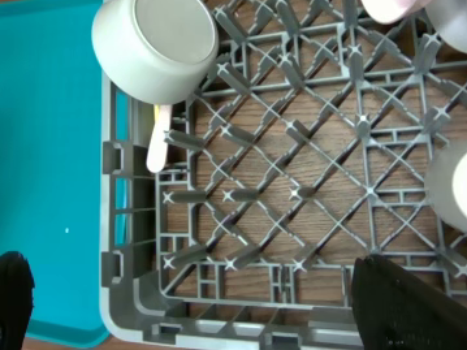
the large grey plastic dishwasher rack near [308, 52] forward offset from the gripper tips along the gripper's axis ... 0.333 meters
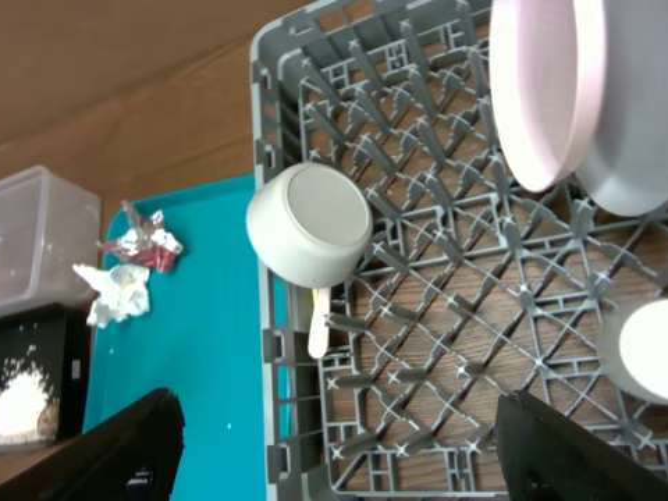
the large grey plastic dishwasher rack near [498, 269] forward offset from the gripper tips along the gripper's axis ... 0.294 meters
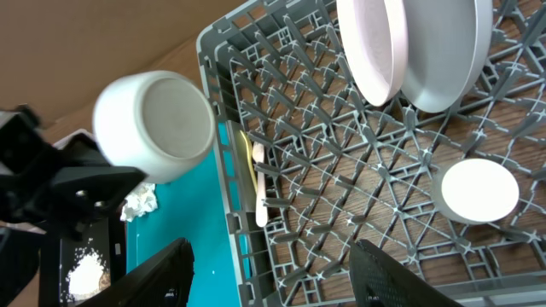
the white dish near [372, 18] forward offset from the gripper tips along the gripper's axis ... 0.321 meters
